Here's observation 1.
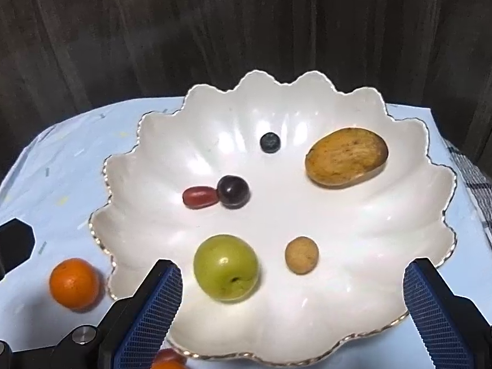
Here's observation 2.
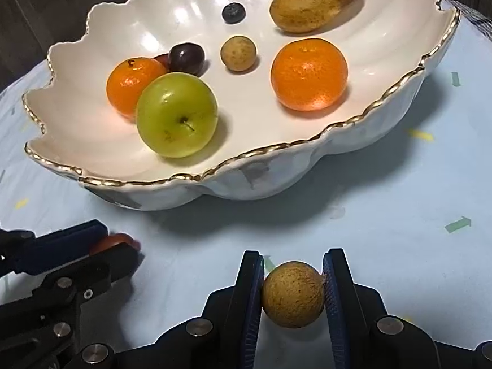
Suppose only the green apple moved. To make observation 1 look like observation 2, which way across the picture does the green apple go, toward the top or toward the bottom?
toward the top
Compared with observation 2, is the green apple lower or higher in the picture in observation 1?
lower
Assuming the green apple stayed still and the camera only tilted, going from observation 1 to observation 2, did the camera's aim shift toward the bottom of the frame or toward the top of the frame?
toward the bottom of the frame
